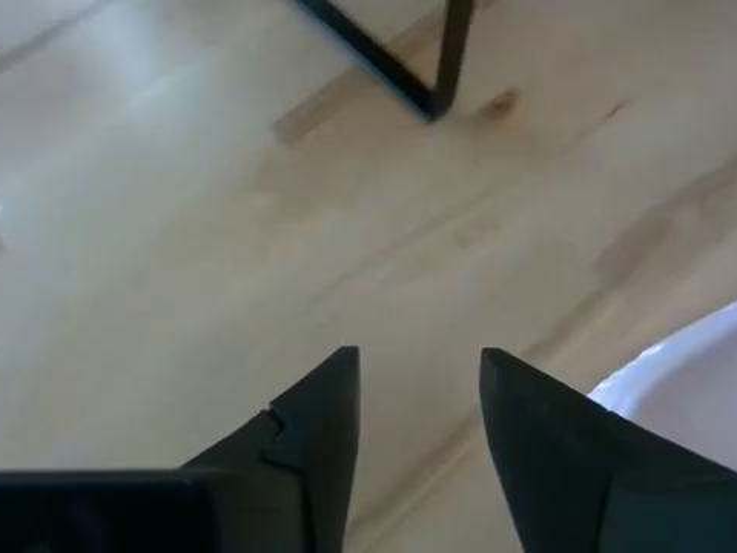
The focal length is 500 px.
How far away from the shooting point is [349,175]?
0.575ft

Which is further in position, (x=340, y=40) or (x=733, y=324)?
(x=340, y=40)

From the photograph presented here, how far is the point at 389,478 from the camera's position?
14.8cm

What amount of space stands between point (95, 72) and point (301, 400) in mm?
179

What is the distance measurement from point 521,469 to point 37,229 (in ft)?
0.581

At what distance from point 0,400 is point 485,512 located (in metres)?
0.157

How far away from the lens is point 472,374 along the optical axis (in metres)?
0.155

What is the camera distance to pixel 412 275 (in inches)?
6.47

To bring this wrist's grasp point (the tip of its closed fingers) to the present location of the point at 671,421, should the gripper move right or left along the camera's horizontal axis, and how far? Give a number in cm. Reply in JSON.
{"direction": "right", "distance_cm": 8.0}

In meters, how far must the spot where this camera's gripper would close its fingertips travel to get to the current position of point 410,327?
0.051

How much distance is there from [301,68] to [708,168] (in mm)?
151

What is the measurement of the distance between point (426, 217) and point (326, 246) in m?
0.035

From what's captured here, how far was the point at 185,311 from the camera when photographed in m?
0.165

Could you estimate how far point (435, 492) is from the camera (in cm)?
14.6

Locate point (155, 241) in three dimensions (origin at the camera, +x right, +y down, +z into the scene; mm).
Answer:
(-73, -12, 172)

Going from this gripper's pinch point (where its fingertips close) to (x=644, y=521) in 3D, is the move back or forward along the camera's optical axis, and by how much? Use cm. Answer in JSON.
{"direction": "back", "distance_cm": 5.8}

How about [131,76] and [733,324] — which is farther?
[131,76]

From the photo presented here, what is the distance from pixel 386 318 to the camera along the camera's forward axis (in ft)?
0.528

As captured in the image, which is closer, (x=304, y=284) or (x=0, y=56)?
(x=304, y=284)

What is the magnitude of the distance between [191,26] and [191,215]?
82 mm

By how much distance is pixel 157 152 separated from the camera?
0.597 feet

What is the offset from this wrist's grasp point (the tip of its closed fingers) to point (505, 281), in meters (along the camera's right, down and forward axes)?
(0.033, -0.018, 0.053)

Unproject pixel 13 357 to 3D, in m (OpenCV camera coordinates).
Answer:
(-0.117, 0.027, 0.164)

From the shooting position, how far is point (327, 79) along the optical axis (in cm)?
18.7

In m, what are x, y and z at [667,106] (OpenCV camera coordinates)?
(0.108, -0.061, 0.177)
